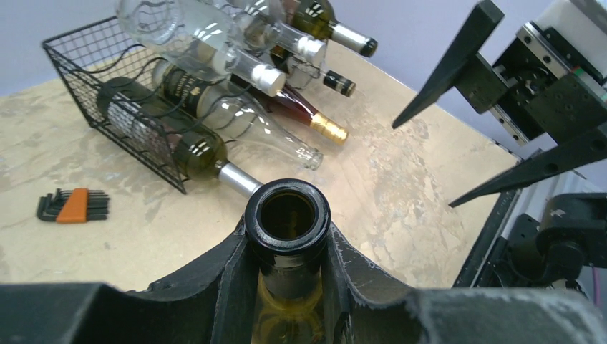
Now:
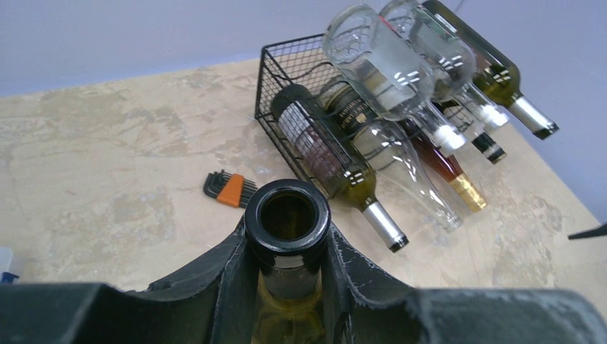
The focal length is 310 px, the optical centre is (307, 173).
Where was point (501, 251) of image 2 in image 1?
[378, 172]
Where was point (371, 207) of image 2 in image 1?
[223, 170]
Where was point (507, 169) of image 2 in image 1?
[370, 100]
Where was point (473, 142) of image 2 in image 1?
[324, 82]
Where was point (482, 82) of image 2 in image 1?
[300, 21]
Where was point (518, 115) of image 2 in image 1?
[342, 41]
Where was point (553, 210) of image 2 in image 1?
[418, 122]
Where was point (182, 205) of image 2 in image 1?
[14, 242]
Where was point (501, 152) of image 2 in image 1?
[349, 83]
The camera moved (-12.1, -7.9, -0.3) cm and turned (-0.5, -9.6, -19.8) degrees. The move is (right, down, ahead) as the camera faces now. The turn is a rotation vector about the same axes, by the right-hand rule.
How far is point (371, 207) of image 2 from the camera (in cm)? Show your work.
Same point in image 1: (223, 170)
Lens distortion: small
Without the rotation = (223, 170) rotated by (0.5, 9.6, 19.8) degrees = (282, 149)
Parallax in x = 282 - 371 = -89 px
Pixels from centre = 282 - 307 = -25 px
Depth = (focal length * move right - pixels from centre * move ahead) / parallax = (310 * (-12.1) - (-25) * (-0.3)) / (-89) = (-3751 - 7.5) / (-89) = -3758.5 / (-89) = 42.2 cm
